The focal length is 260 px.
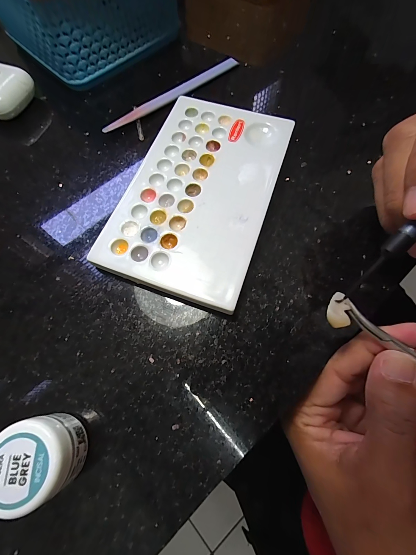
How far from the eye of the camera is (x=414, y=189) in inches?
3.92

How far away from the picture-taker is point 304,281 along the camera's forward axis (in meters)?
0.158

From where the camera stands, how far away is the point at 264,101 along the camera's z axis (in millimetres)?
1001

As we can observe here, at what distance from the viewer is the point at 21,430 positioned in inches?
4.12

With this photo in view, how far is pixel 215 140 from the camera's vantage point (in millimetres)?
187

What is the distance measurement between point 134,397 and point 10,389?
0.067 meters

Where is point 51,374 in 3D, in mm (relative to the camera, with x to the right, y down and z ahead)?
(-86, 53, 140)

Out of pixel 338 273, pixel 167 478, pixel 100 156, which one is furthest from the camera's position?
pixel 100 156

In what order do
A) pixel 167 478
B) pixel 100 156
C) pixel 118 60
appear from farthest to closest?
1. pixel 118 60
2. pixel 100 156
3. pixel 167 478

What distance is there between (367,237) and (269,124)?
108 millimetres

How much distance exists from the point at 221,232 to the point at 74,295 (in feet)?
0.323

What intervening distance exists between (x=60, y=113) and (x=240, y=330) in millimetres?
232

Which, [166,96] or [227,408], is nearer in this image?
[227,408]

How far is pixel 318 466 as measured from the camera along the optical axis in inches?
5.28

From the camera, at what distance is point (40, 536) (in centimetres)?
11.4

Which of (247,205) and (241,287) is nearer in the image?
(241,287)

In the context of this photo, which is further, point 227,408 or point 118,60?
point 118,60

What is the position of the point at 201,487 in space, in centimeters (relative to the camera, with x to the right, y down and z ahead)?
(-0.3, 9.9, 12.0)

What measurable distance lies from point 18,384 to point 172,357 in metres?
0.084

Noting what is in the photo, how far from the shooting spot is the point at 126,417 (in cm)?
13.2

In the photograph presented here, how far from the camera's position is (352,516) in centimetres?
11.8

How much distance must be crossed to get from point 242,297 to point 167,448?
8.8 cm

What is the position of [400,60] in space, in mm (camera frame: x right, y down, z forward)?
(436, -491, 578)
